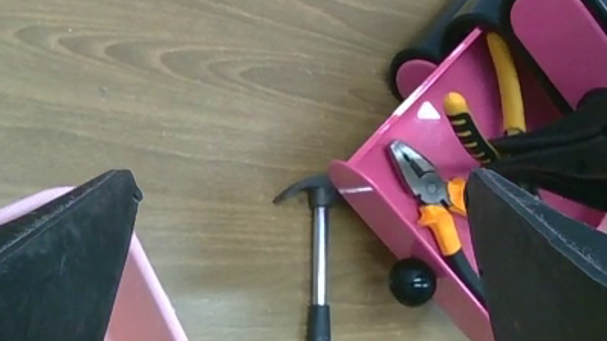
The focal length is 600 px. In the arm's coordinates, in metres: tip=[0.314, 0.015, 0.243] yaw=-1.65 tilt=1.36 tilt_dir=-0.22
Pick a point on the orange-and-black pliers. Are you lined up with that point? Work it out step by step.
Orange-and-black pliers: pixel (442, 198)
Going straight down, the gripper lands at: (83, 294)
Error right in the picture ≈ 0.206 m
Error up in the picture ≈ 0.070 m
Picture right, in the arm's axes = (cos(yaw), sin(yaw)) = (cos(-1.65), sin(-1.65)) = (-0.079, -0.997)
Picture up, in the arm's axes = (-sin(yaw), cos(yaw)) = (0.997, -0.079)
Move = error right · picture right + error up · picture up = 0.206 · (-0.079, -0.997) + 0.070 · (0.997, -0.079) = (0.054, -0.211) m
Target = tip + move = (0.314, 0.015) + (0.054, -0.211) = (0.368, -0.196) m
Distance to move = √(0.054² + (-0.211)²) = 0.218 m
Lined up (within 0.02 m)? 0.218 ≥ 0.02, so no
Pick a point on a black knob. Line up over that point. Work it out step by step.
Black knob: pixel (412, 276)
Going straight down, the gripper lands at: (83, 294)
Error right in the picture ≈ 0.180 m
Error up in the picture ≈ 0.016 m
Picture right, in the arm's axes = (cos(yaw), sin(yaw)) = (cos(-1.65), sin(-1.65)) = (-0.079, -0.997)
Picture up, in the arm's axes = (-sin(yaw), cos(yaw)) = (0.997, -0.079)
Move = error right · picture right + error up · picture up = 0.180 · (-0.079, -0.997) + 0.016 · (0.997, -0.079) = (0.002, -0.181) m
Target = tip + move = (0.314, 0.015) + (0.002, -0.181) = (0.316, -0.166) m
Distance to move = √(0.002² + (-0.181)²) = 0.181 m
Lined up to begin with (within 0.02 m)? 0.181 ≥ 0.02, so no
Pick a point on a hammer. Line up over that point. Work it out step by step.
Hammer: pixel (320, 190)
Going straight down, the gripper lands at: (83, 294)
Error right in the picture ≈ 0.141 m
Error up in the picture ≈ 0.077 m
Picture right, in the arm's axes = (cos(yaw), sin(yaw)) = (cos(-1.65), sin(-1.65)) = (-0.079, -0.997)
Picture up, in the arm's axes = (-sin(yaw), cos(yaw)) = (0.997, -0.079)
Move = error right · picture right + error up · picture up = 0.141 · (-0.079, -0.997) + 0.077 · (0.997, -0.079) = (0.066, -0.147) m
Target = tip + move = (0.314, 0.015) + (0.066, -0.147) = (0.380, -0.132) m
Distance to move = √(0.066² + (-0.147)²) = 0.161 m
Lined up to begin with (within 0.02 m)? 0.161 ≥ 0.02, so no
